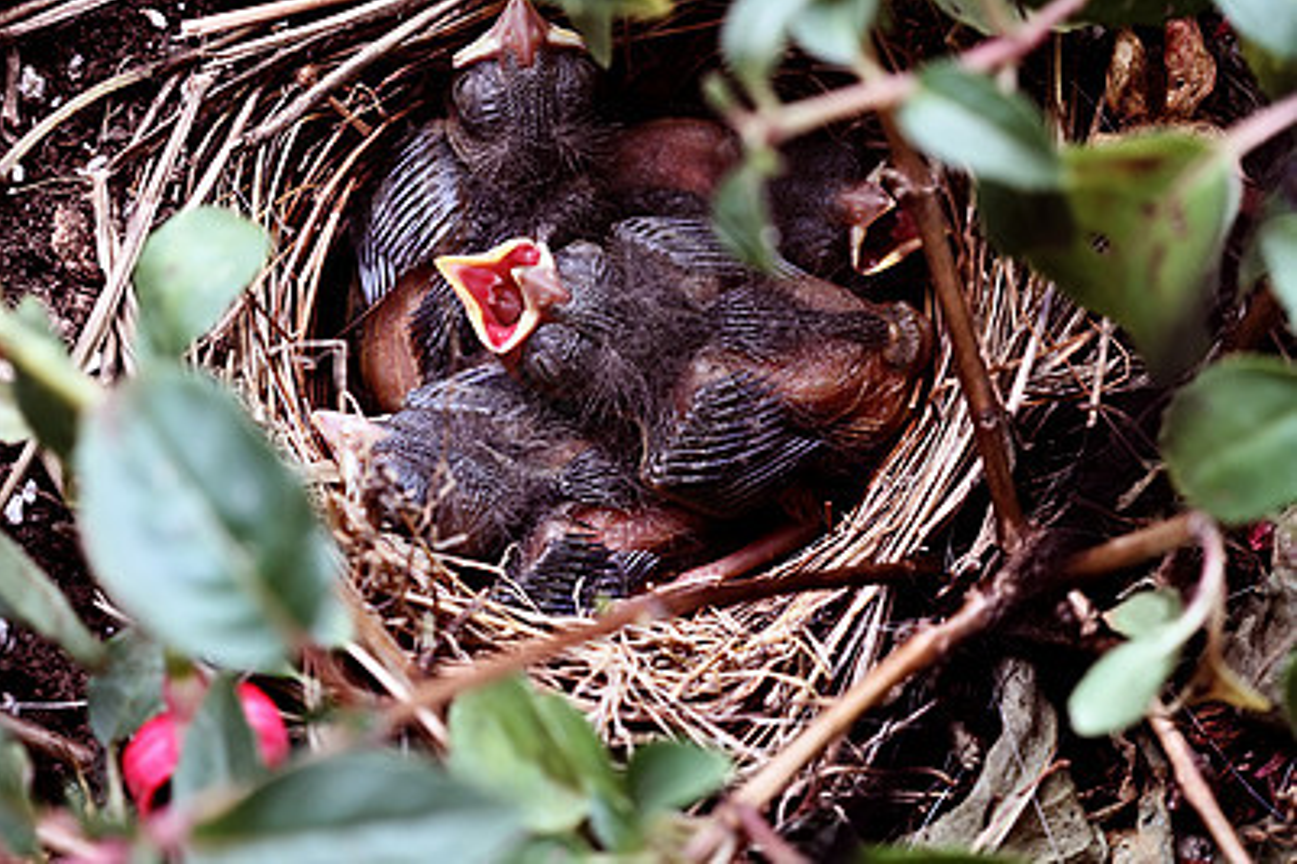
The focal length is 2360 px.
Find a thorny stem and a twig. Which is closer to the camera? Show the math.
Thorny stem: pixel (971, 56), depth ~ 22.2 cm
Twig: pixel (638, 616), depth ~ 24.7 cm
Compare the depths: 22.2 < 24.7
Answer: thorny stem
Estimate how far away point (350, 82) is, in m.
0.358
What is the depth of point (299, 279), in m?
0.362
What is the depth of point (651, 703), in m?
0.328
